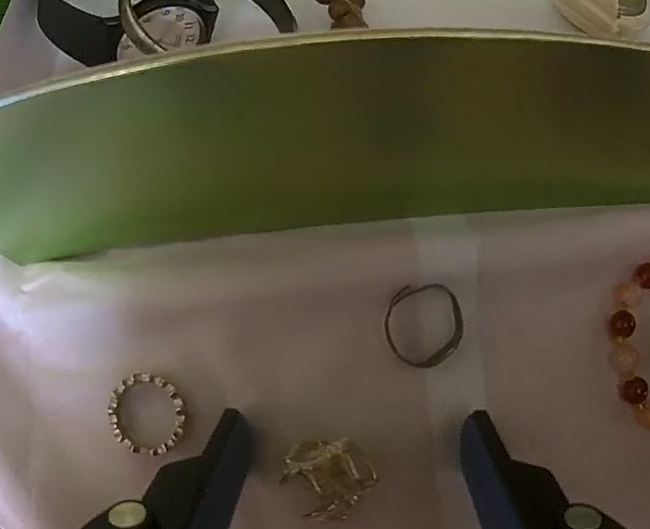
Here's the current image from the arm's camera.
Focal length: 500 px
### Which has the larger distance to the camera, the point at [412, 356] or the green box at pixel [353, 134]?
the point at [412, 356]

### Check: the point at [527, 438] nearer than 20 centimeters to camera?
yes

### Tell me the distance between the point at [462, 145] and the green box at pixel [353, 134].
2.4 centimeters

### Tell which is farther away: the point at [259, 155] or the point at [647, 310].
the point at [647, 310]

